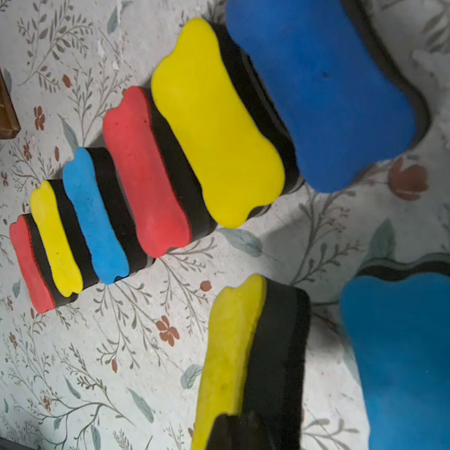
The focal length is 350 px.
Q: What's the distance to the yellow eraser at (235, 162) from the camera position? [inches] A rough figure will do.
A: 5in.
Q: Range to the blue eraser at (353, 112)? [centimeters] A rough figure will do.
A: 10cm.
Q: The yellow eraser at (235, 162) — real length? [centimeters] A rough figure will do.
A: 7cm.
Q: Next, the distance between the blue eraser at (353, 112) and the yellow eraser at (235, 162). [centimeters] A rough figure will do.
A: 5cm.
